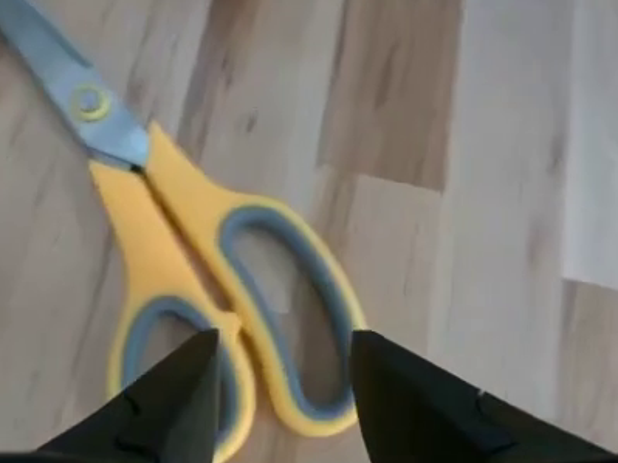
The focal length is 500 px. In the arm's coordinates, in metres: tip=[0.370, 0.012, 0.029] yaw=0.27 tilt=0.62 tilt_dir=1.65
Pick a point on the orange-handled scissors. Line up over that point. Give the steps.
Orange-handled scissors: pixel (203, 308)
Spot straight below the gripper: (269, 356)
Gap right in the image: about -0.018 m
Gap up in the image: about 0.012 m
Image right, in the arm's axes = (cos(yaw), sin(yaw)) = (cos(0.27), sin(0.27)) = (0.964, 0.267)
Image up, in the arm's axes = (-sin(yaw), cos(yaw)) = (-0.267, 0.964)
Move = gap right * image right + gap up * image up = -0.018 * (0.964, 0.267) + 0.012 * (-0.267, 0.964) = (-0.021, 0.007) m
New position = tip + move = (0.370, 0.012) + (-0.021, 0.007) = (0.349, 0.019) m
Distance to move = sqrt((-0.021)^2 + 0.007^2) = 0.022 m
Lined up to begin with (within 0.02 m)? 0.022 >= 0.02, so no
